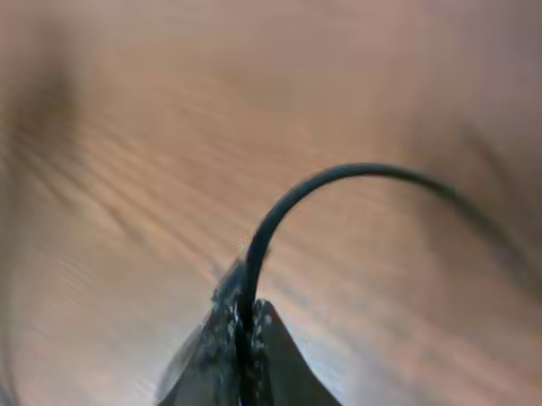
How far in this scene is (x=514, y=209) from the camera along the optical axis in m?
0.168

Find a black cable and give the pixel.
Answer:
(322, 179)

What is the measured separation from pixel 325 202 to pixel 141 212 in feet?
0.384

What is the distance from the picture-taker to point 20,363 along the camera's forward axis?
23.9cm

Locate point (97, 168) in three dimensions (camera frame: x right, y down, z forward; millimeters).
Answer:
(-122, -24, 248)

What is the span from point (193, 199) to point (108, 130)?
0.296 feet

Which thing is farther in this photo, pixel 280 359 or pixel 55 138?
pixel 55 138

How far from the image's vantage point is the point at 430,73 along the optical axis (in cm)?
18.9

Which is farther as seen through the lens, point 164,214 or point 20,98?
point 20,98

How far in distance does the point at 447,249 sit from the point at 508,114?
67 millimetres

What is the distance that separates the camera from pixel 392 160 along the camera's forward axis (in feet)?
0.615

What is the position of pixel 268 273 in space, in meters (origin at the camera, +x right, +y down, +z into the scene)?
(-0.002, 0.038, 0.197)

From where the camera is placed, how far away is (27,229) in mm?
260

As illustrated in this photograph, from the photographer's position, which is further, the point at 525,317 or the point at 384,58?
the point at 384,58

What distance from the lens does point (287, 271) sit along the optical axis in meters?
0.194

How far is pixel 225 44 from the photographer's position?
23.2 cm

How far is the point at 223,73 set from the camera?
0.228m

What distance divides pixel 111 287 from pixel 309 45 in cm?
19.2
